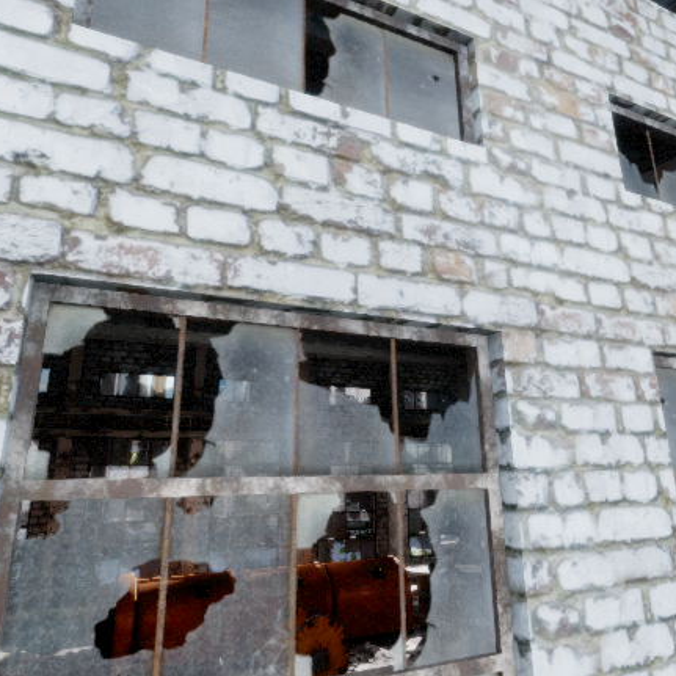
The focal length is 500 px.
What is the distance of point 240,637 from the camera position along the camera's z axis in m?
15.1

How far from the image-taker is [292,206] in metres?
3.08

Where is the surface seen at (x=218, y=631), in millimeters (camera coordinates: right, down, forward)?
(-3512, 8574, 14856)

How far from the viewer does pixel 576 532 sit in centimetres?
346

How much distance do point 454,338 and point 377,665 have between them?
14.3 meters

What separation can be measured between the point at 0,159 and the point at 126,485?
5.70 feet

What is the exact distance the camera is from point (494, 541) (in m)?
3.34

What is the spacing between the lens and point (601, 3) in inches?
203

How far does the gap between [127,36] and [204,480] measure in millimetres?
5981

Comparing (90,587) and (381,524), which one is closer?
(90,587)

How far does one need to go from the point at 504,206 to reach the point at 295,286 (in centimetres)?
191

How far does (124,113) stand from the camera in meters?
2.76

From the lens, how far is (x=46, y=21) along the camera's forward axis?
2.68 m

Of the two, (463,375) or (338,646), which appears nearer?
(463,375)

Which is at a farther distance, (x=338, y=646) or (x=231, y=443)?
(x=231, y=443)

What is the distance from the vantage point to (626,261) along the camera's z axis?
4352 millimetres

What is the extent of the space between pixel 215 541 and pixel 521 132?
39.1 m

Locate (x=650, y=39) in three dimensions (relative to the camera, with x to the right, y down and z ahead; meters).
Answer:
(3.36, -3.22, 5.39)

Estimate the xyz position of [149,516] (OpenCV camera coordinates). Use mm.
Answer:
(-17015, 16057, 45320)

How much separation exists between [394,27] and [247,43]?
10.2 ft

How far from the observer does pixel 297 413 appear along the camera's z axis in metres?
21.9

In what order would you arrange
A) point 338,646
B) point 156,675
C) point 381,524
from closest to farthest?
1. point 338,646
2. point 156,675
3. point 381,524

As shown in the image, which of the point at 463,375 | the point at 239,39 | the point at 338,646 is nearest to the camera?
the point at 463,375
